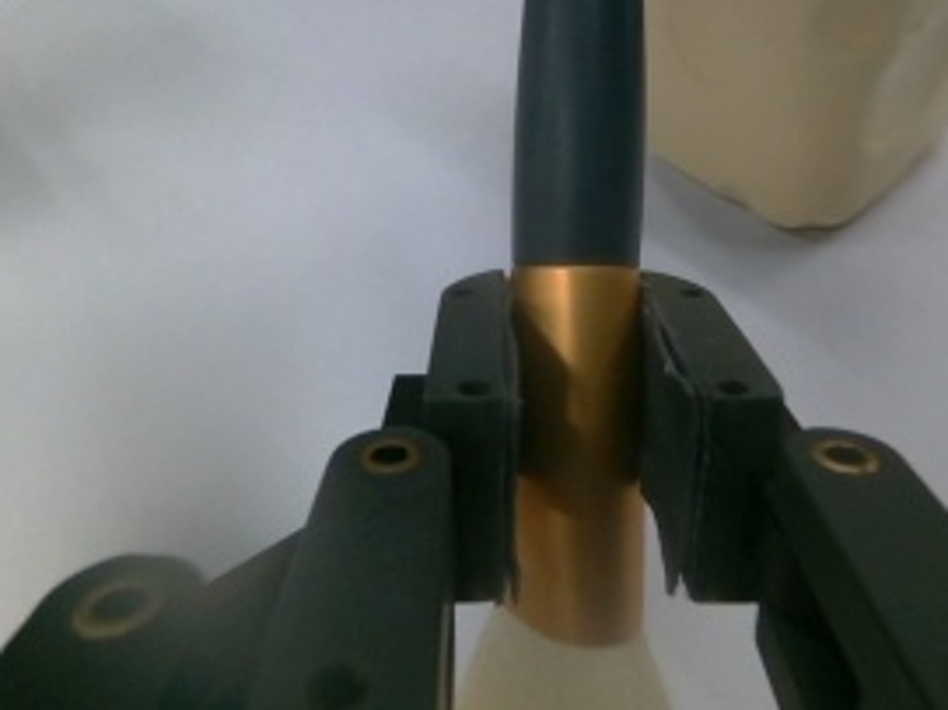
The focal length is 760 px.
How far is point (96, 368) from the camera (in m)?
0.247
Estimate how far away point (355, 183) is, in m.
0.283
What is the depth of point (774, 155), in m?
0.207
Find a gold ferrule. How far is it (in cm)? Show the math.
Location: (578, 302)
Edge pixels: (577, 267), (577, 641)
Size in pixels = 641 - 267 = 374 px
Real size ~ 4.2 cm
Depth = focal length * real size / size in pixels = 760 * 4.2 / 374 = 8.5 cm
